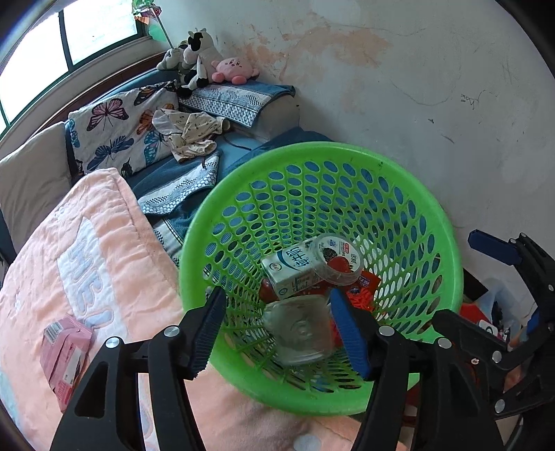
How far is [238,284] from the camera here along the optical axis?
0.276 m

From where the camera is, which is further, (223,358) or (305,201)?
(305,201)

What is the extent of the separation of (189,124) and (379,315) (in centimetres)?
94.2

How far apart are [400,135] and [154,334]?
2.788ft

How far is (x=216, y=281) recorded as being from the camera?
0.214 metres

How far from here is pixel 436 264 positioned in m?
0.181

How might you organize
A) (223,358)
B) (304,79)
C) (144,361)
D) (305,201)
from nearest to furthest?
(144,361) → (223,358) → (305,201) → (304,79)

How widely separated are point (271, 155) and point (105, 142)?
94.3cm

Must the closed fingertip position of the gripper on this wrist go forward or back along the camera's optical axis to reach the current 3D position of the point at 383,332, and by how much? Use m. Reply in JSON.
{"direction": "back", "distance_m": 0.058}

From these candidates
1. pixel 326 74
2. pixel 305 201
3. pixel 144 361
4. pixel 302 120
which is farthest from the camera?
pixel 302 120

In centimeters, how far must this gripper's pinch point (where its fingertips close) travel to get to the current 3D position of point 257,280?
20.8

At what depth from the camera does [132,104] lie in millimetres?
689

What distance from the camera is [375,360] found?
0.206 feet

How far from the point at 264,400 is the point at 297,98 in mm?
986

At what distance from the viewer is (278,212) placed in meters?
0.300

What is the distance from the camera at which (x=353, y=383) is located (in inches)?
5.75

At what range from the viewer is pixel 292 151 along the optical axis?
23.2 centimetres

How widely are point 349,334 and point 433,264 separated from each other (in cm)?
17.1

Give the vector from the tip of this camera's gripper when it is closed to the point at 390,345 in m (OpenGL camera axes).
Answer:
(0.043, -0.006, 0.066)

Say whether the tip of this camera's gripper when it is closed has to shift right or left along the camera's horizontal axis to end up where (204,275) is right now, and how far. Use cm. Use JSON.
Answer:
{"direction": "left", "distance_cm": 6.7}

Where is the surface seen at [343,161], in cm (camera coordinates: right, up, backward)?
(8.1, 9.0, -23.9)

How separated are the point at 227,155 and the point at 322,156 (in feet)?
2.057

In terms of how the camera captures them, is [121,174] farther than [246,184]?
Yes

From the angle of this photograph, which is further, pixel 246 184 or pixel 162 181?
pixel 162 181

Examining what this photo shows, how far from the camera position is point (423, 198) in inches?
7.66

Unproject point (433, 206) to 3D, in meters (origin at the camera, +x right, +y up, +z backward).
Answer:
(0.170, 0.032, -0.186)

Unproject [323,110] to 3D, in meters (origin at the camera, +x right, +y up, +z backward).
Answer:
(0.191, 0.518, -0.758)
